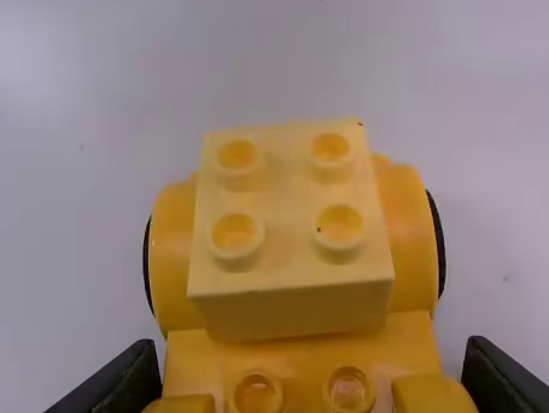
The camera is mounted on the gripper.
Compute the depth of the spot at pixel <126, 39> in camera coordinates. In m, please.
~0.183 m
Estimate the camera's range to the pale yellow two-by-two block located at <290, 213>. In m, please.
~0.083 m
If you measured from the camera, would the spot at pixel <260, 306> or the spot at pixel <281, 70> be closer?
The spot at pixel <260, 306>
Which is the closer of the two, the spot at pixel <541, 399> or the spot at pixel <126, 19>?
The spot at pixel <541, 399>
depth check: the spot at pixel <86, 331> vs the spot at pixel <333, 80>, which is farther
The spot at pixel <333, 80>
